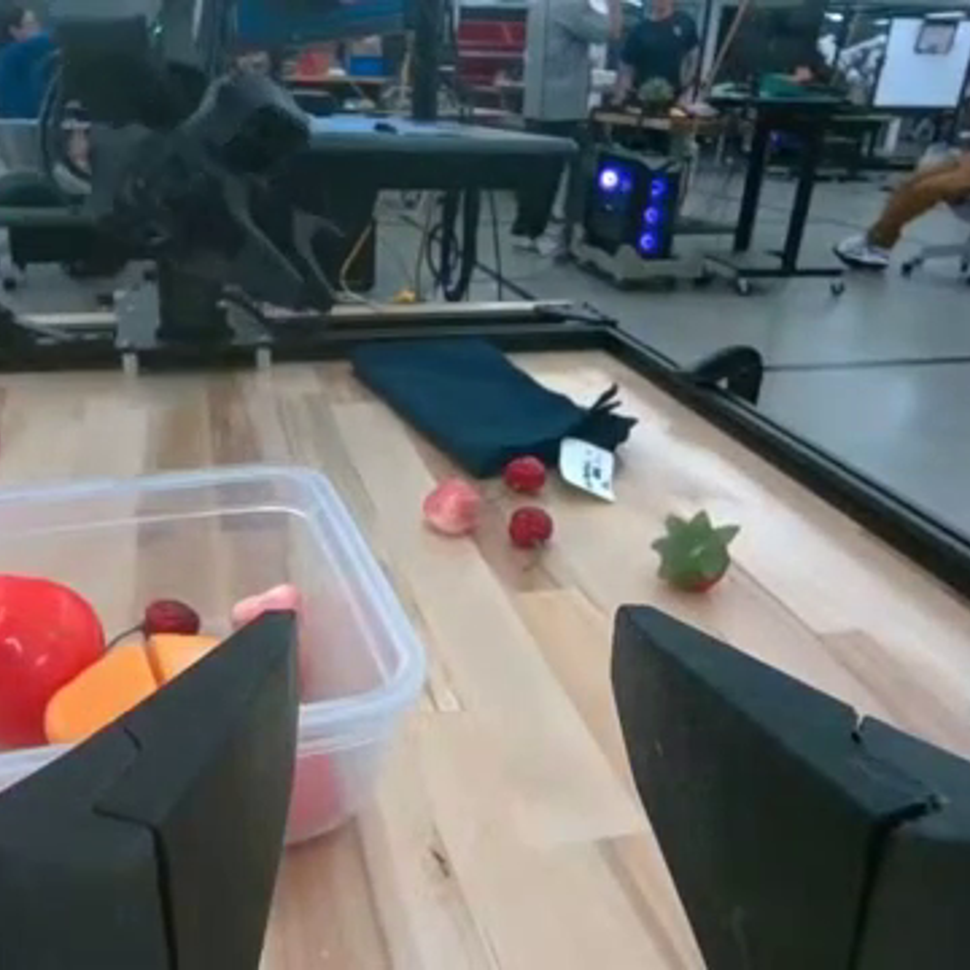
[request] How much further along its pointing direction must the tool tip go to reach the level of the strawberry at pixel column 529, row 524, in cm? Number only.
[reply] 33.0
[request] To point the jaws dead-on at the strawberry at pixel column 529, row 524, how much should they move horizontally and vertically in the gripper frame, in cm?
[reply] 7.0 to the right, 12.3 down
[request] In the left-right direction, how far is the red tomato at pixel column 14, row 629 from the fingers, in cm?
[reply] 13.4 to the left
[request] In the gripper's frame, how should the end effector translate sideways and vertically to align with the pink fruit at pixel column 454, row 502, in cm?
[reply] 3.1 to the right, 11.6 down
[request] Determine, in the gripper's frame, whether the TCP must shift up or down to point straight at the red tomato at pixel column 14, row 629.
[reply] down
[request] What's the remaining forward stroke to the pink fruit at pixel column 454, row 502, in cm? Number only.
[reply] 34.2
